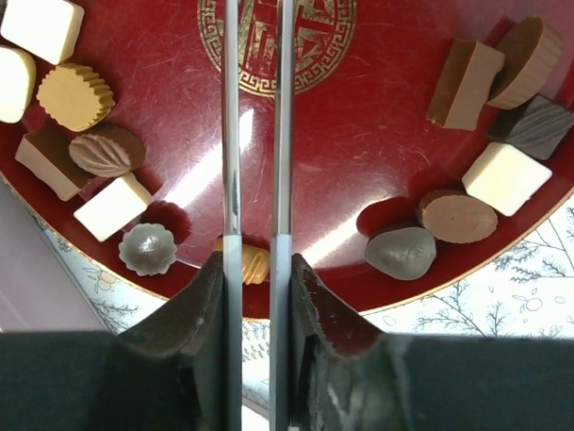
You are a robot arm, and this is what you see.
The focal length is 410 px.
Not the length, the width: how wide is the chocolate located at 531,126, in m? 0.027 m.
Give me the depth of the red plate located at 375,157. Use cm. 20.2 cm.
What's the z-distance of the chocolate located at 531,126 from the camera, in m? 0.175 m.
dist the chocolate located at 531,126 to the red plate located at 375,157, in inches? 2.6 in.
